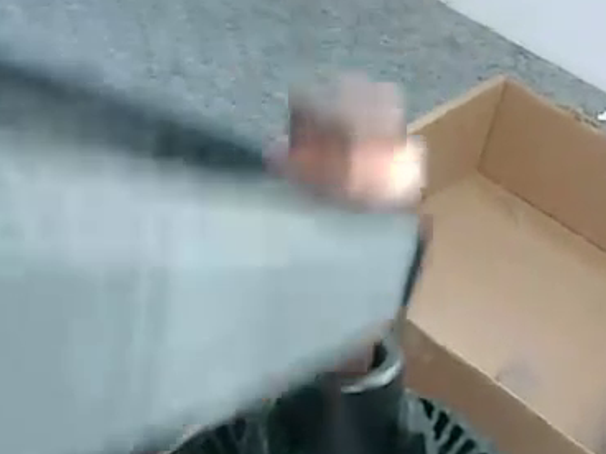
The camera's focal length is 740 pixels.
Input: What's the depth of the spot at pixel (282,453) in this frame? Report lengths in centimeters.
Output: 11.2
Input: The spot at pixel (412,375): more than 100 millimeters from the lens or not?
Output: Yep
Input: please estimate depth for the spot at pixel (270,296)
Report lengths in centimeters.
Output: 7.6
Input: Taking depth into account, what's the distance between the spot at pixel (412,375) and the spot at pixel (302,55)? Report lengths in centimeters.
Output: 25.0
